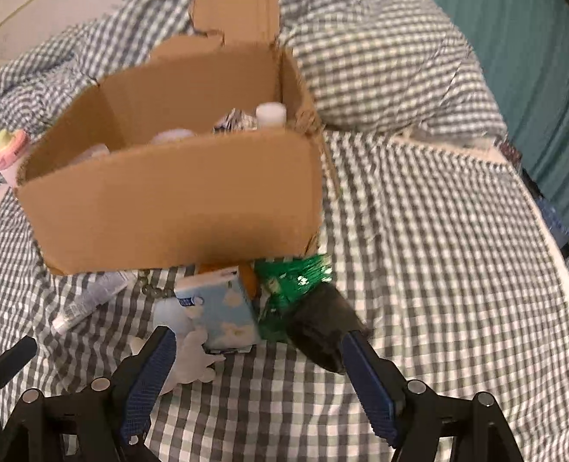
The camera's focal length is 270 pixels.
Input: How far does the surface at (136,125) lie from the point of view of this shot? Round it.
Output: Approximately 14 inches.
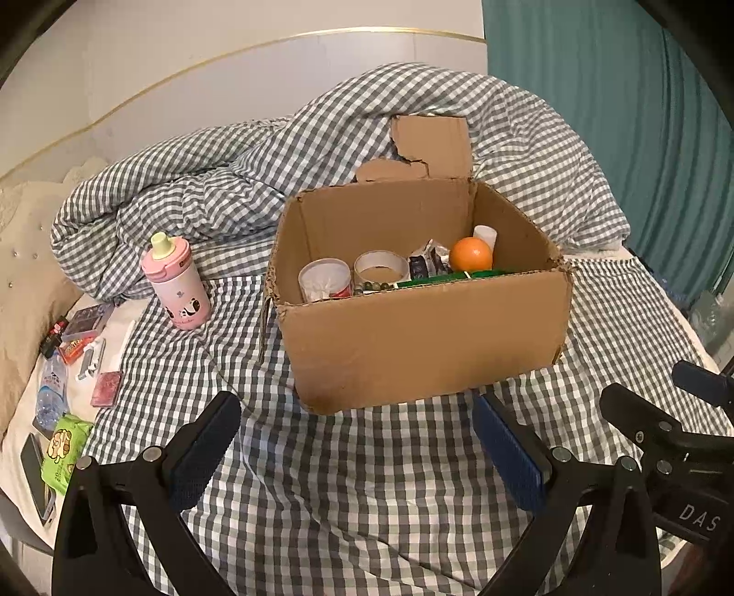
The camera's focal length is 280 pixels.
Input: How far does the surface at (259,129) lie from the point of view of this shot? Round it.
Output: Approximately 20 inches.
